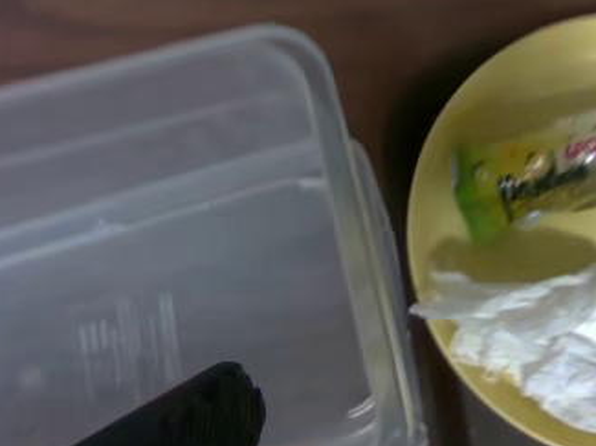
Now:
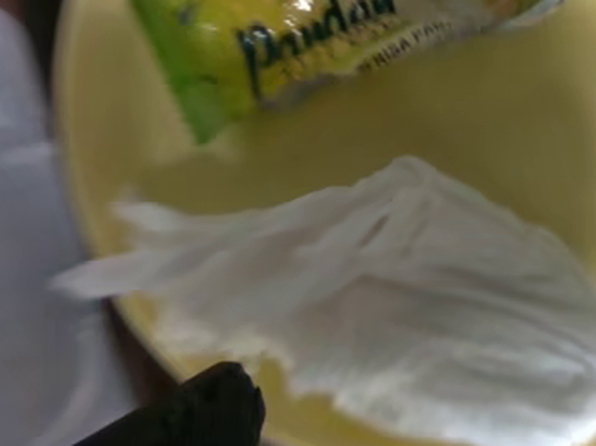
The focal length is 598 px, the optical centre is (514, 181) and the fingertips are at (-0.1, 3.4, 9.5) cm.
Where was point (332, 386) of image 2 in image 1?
[544, 393]
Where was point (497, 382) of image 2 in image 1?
out of view
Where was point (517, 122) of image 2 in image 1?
out of view
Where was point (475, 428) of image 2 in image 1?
out of view
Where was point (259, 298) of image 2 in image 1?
[508, 335]
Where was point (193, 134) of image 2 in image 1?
[471, 236]
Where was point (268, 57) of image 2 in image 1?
[512, 195]
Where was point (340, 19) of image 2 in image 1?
[555, 177]
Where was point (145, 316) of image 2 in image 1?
[444, 337]
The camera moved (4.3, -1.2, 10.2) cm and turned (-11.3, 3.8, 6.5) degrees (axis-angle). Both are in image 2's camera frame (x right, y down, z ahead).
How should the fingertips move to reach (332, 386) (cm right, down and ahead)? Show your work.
In image 1: (544, 393)
Lens distortion: small
With the camera's turn undone = (544, 393) rotated by (11.3, -3.8, -6.5) degrees = (520, 265)
Disparity in x = 520 − 332 = 188 px
Pixels from centre = 520 − 514 = 6 px
Depth = (focal length × move right − pixels from centre × move ahead) / disparity = (598 × 4.3 − 6 × 10.2) / 188 = (2571.4 − 61.2) / 188 = 2510.2 / 188 = 13.4 cm
Right of the camera = (x − centre x) × depth / focal length = (332 − 514) × 13.4 / 598 = -4.1 cm
Down from the camera = (y − centre y) × depth / focal length = (386 − 181) × 13.4 / 598 = 4.6 cm
From the fingertips = (right, down, depth) − fingertips = (-4.1, 4.6, 13.4) − (-0.1, 3.4, 9.5) = (-4.0, 1.2, 3.9) cm
Is that point where the fingertips would close? no
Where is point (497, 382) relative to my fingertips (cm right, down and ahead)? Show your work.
In image 1: out of view, so can't triangulate
Estimated depth ≈ 13.0 cm
Right of the camera = (x − centre x) × depth / focal length = (497 − 514) × 13.0 / 598 = -0.4 cm
Down from the camera = (y − centre y) × depth / focal length = (382 − 181) × 13.0 / 598 = 4.4 cm
From the fingertips = (right, down, depth) − fingertips = (-0.4, 4.4, 13.0) − (-0.1, 3.4, 9.5) = (-0.3, 1.0, 3.5) cm
Is that point where the fingertips would close? no
